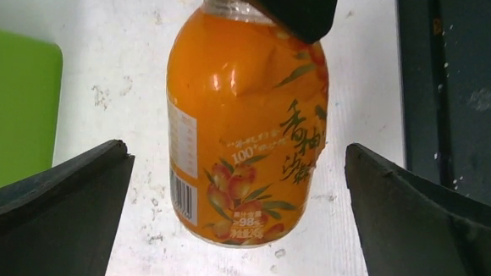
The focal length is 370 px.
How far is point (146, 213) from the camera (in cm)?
41.0
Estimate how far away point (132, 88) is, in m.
0.430
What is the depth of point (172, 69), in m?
0.129
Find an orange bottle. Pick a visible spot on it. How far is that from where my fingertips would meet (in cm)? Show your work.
Where the fingertips would meet: pixel (235, 149), depth ≈ 14.9 cm
Orange bottle: pixel (248, 82), depth ≈ 11.7 cm
Ahead = object depth − fingertip depth = 11.7 − 14.9 = -3.2 cm
Right of the fingertips ≈ 0.5 cm
Down from the fingertips ≈ -2.5 cm
Total distance = √(ahead² + right² + down²) = √((-3.2)² + 0.5² + (-2.5)²) = 4.1 cm
